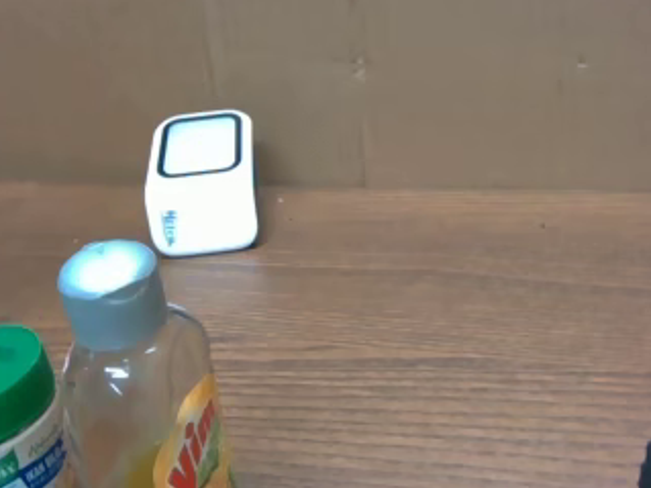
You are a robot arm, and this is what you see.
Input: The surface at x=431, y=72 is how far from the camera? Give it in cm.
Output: Maybe 58.5 cm.
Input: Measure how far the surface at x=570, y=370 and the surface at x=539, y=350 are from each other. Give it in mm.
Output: Around 24 mm.
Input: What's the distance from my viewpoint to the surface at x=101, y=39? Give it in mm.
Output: 670 mm from the camera.
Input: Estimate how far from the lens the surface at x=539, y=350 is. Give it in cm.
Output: Close to 40.5 cm.
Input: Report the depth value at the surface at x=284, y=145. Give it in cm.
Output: About 66.4 cm from the camera.
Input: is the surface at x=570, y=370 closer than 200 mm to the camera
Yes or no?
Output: no
